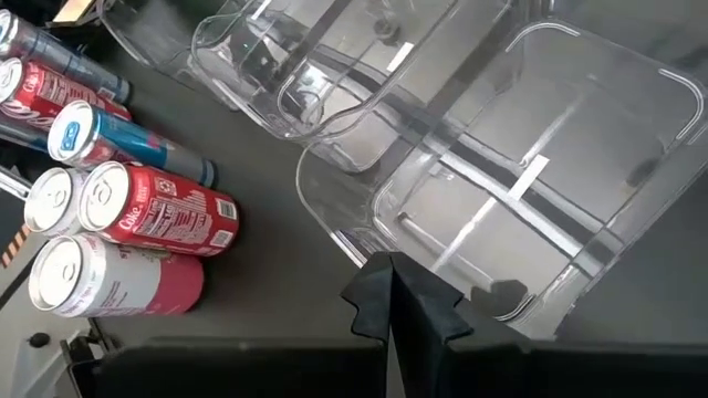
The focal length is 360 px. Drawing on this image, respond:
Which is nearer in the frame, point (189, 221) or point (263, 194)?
point (189, 221)

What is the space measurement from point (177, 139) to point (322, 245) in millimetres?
246

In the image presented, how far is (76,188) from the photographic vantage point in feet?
0.945

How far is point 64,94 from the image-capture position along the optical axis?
1.280ft

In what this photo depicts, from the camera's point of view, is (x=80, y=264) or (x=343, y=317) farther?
(x=80, y=264)

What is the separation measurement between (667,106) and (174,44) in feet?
1.783

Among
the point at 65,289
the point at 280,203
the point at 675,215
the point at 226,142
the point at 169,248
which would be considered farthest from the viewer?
the point at 226,142

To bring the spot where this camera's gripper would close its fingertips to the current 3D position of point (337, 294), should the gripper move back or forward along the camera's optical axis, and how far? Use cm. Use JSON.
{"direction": "forward", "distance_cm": 20.0}

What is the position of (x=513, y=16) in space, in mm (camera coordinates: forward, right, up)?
(311, 140, 162)

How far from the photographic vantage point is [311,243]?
0.331m

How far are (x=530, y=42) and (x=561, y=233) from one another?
6.46 inches

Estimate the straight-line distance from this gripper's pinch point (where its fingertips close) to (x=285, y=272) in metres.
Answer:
0.241

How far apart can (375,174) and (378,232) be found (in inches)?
2.18

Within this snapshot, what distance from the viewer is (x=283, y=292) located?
1.080 feet

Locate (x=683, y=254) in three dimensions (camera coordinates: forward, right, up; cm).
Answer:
(22.8, 21.1, -3.5)

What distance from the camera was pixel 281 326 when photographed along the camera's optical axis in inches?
12.66

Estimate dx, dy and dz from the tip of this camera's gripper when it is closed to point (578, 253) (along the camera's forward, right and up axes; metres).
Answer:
(0.142, 0.147, -0.019)

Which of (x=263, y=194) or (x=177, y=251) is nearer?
(x=177, y=251)

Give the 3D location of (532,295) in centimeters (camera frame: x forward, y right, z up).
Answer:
(25.6, 12.8, -6.8)

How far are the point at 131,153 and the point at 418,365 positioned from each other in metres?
0.318

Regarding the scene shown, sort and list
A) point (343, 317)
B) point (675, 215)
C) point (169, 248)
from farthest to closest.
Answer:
point (169, 248), point (675, 215), point (343, 317)

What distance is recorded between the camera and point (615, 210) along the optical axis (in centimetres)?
24.7

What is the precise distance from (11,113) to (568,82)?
0.535 metres

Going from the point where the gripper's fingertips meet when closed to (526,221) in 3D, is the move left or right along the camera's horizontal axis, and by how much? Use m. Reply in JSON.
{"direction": "right", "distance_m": 0.118}

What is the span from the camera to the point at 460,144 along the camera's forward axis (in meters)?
0.303

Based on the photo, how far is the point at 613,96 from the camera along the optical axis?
0.266 m

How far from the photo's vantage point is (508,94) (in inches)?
11.69
